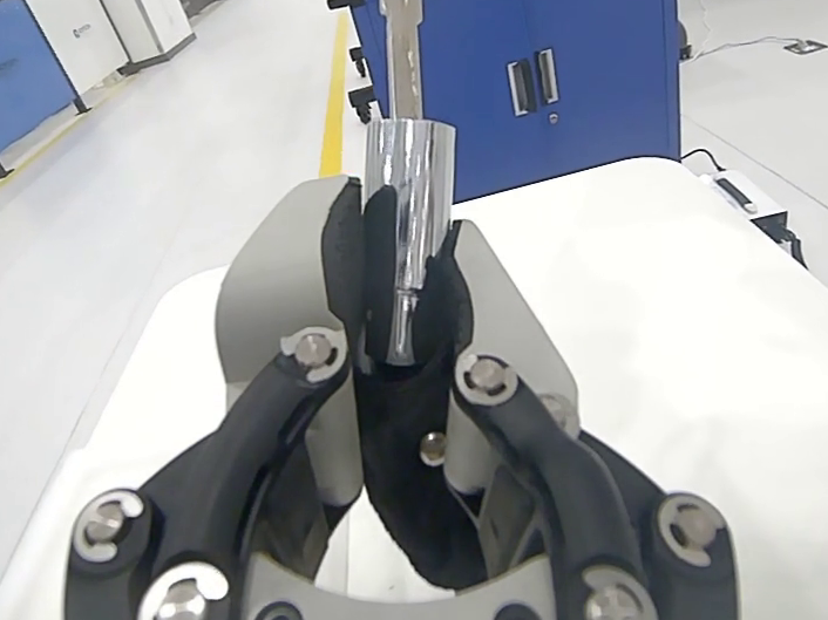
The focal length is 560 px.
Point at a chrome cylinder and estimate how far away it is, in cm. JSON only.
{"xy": [409, 155], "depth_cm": 11.7}
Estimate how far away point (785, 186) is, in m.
1.572
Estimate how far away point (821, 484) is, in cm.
28.8
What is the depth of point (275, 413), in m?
0.080
